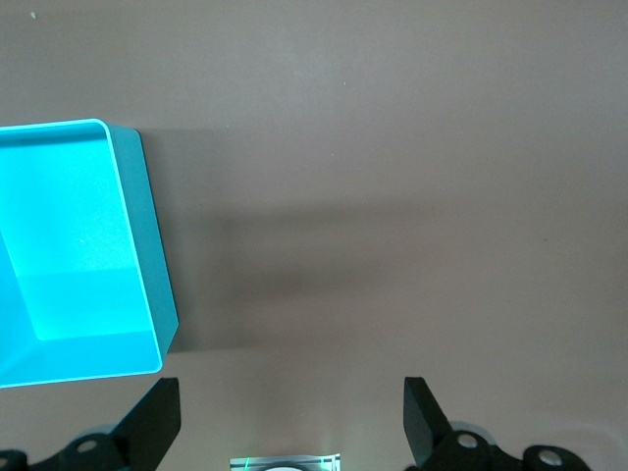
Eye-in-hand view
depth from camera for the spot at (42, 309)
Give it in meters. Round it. 0.58 meters
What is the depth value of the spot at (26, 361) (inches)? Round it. 22 inches
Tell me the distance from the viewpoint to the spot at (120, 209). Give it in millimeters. 540 millimeters
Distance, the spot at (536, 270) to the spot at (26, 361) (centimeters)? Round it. 78 centimeters
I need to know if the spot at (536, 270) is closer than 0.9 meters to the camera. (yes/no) yes
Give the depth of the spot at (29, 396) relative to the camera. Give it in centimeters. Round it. 62 centimeters
